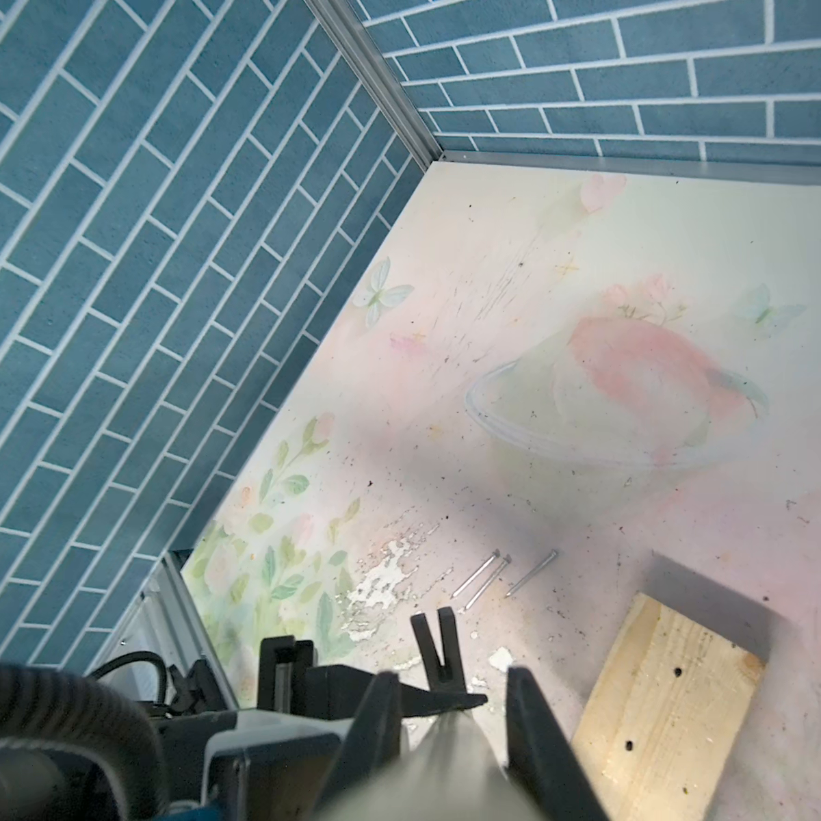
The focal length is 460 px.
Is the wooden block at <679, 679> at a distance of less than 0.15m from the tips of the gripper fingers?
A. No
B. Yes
A
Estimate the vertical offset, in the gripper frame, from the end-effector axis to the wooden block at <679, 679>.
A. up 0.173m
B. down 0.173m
B
